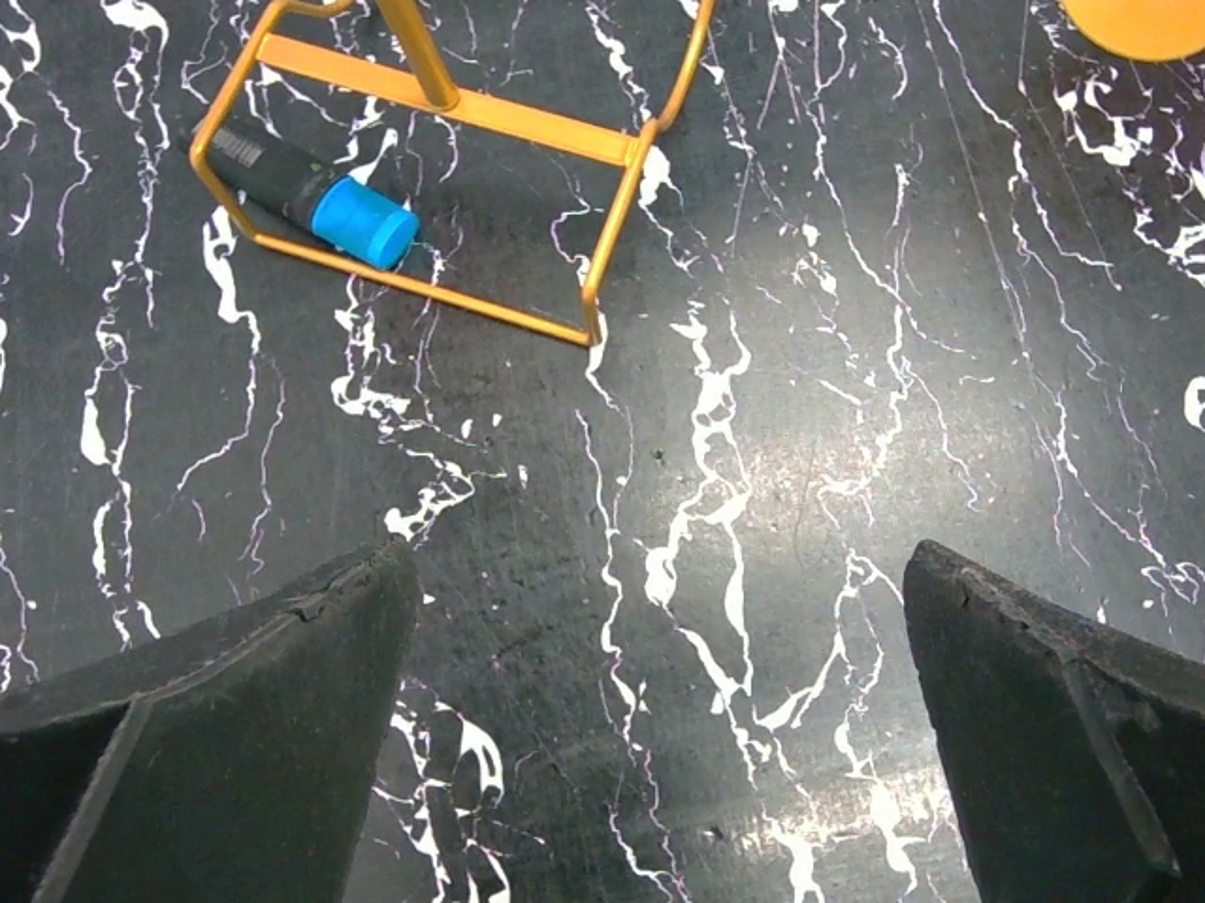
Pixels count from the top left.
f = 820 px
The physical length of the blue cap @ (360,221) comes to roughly 3.6 centimetres.
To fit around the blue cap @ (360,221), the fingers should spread 2.5 centimetres.
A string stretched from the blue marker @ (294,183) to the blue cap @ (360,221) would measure 3.2 centimetres.
